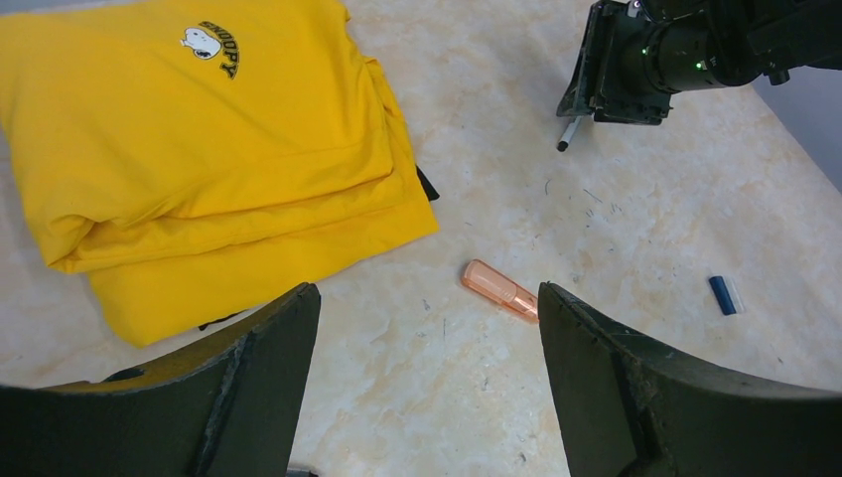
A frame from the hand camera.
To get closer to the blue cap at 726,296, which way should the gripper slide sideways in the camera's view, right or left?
right
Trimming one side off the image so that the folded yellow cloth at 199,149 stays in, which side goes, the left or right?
right
